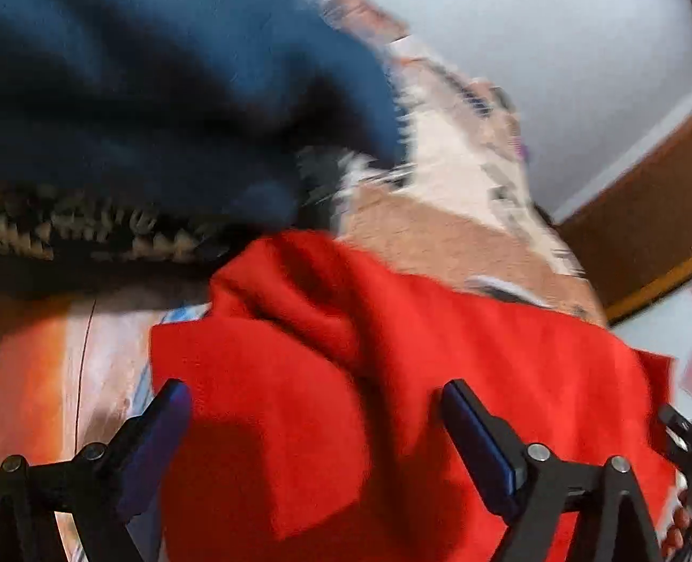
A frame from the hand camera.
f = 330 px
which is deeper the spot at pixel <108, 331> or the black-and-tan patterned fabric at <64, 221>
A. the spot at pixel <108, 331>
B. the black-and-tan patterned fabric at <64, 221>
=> A
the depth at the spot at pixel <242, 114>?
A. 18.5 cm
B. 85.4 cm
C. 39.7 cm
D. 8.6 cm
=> D
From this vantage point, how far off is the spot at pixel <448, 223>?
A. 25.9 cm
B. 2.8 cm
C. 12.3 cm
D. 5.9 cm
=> A
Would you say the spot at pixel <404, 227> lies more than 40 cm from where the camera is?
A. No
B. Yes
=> A
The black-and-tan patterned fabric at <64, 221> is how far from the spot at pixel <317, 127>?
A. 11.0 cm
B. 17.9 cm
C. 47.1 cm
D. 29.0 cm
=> A
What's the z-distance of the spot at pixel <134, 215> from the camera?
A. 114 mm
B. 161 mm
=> A
